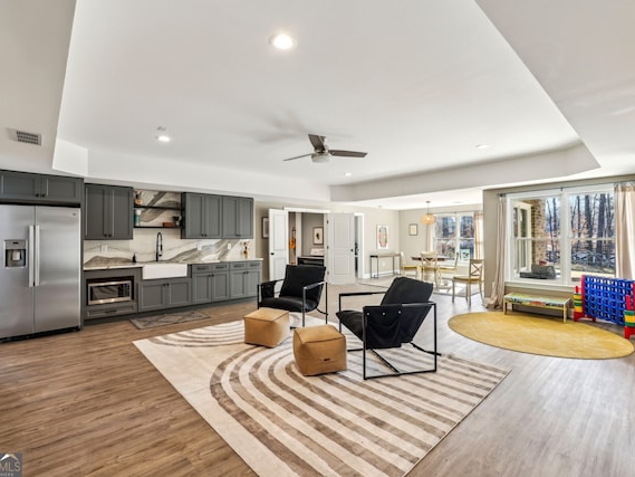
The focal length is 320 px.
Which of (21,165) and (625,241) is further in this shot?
(625,241)

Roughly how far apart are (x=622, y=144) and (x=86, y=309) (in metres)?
7.02

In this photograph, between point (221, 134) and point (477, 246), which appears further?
point (477, 246)

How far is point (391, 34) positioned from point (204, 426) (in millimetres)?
2919

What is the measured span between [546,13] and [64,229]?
5.46 metres

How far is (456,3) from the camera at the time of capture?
1811mm

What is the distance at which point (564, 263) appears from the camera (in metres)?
5.71

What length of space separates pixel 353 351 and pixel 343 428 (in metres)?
1.45

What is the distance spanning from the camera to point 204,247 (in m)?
6.50

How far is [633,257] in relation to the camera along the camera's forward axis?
15.7 ft

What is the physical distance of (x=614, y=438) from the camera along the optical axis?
219cm

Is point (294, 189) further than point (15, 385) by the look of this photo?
Yes

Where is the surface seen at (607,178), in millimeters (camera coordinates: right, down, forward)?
(4457, -928, 5119)

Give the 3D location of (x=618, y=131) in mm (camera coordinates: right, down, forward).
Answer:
(2738, -976, 3031)

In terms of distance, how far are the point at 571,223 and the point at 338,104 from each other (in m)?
4.97

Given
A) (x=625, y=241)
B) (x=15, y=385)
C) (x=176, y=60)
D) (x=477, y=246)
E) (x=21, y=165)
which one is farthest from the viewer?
(x=477, y=246)

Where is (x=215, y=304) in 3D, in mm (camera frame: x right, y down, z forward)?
(-1983, 1279, 6214)

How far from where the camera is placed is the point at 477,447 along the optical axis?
208 centimetres

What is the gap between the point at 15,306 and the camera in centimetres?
401

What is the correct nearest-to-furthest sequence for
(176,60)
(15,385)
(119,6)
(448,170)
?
(119,6), (176,60), (15,385), (448,170)

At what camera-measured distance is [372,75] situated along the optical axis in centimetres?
262

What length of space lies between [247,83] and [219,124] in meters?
1.10

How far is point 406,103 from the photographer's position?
3171 mm
